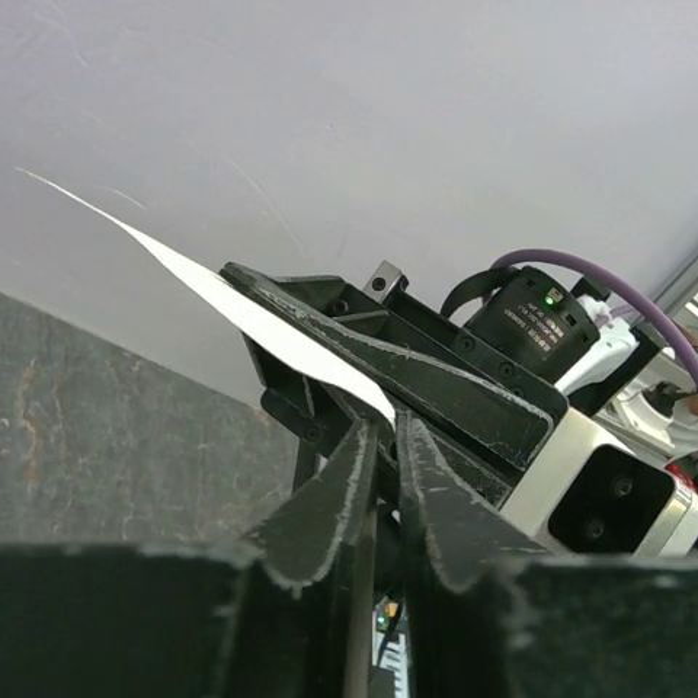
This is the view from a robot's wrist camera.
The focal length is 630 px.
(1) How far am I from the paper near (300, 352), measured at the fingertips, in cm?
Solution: 4.7 cm
